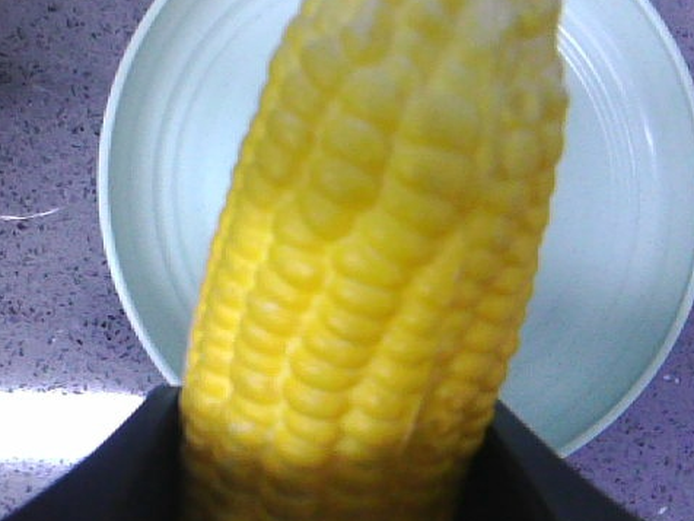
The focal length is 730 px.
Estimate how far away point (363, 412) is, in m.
0.093
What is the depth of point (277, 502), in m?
0.096
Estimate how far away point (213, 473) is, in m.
0.097
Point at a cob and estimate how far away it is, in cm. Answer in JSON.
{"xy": [369, 283], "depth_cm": 8.6}
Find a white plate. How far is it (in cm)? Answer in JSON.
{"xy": [624, 247], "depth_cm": 25.0}
